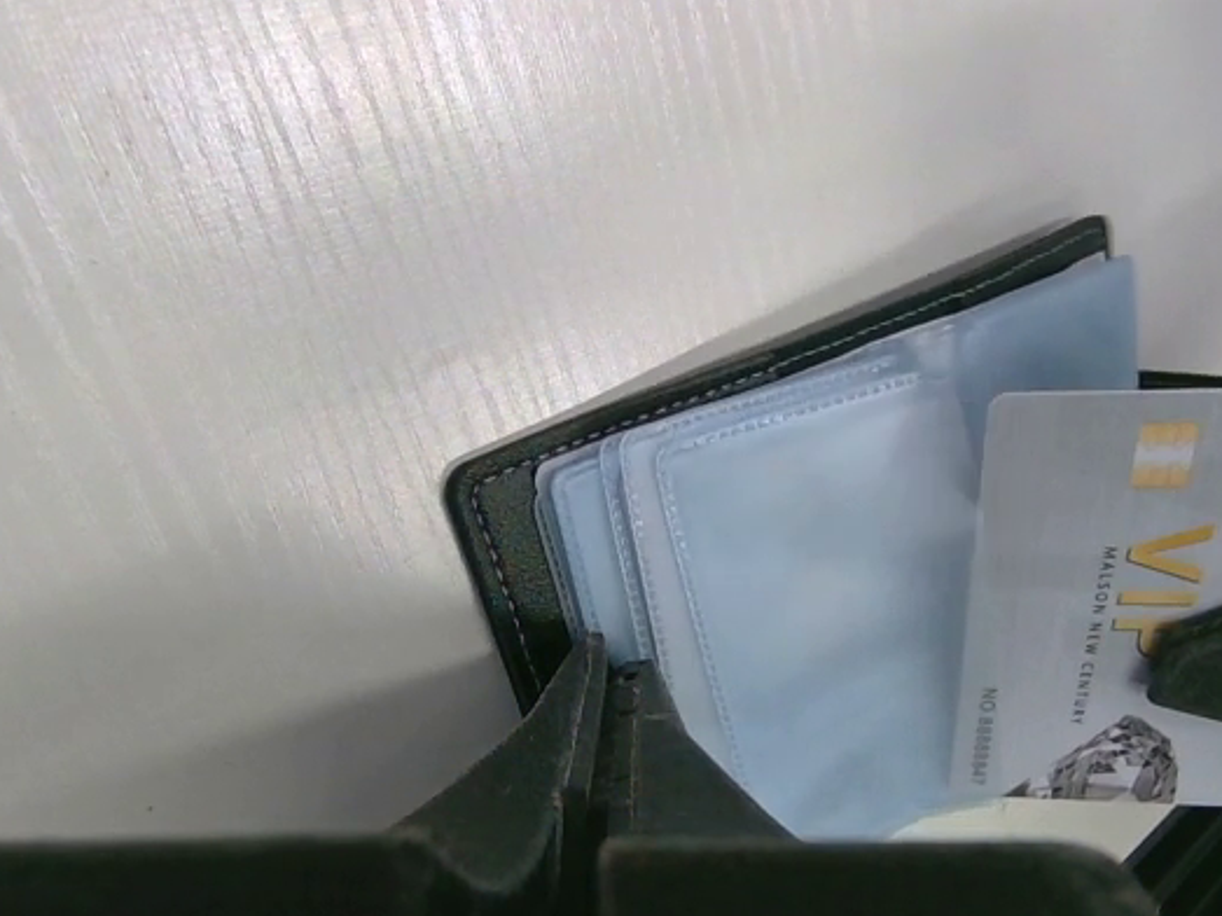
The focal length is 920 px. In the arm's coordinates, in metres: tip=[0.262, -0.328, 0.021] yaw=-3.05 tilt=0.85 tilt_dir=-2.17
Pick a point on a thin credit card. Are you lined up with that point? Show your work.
Thin credit card: pixel (1141, 508)
Spot straight below the gripper: (597, 665)
Error right in the image ≈ 0.069 m
Error up in the image ≈ 0.028 m
Image right, in the arm's axes = (cos(yaw), sin(yaw)) = (cos(-3.05), sin(-3.05)) = (-0.996, -0.091)
Image up, in the arm's axes = (-sin(yaw), cos(yaw)) = (0.091, -0.996)
Move = error right · image right + error up · image up = 0.069 · (-0.996, -0.091) + 0.028 · (0.091, -0.996) = (-0.066, -0.034) m
Goal = tip + move = (0.262, -0.328) + (-0.066, -0.034) = (0.196, -0.362) m
Distance to move = √((-0.066)² + (-0.034)²) = 0.074 m
Lined up (within 0.02 m)? 0.074 ≥ 0.02, so no
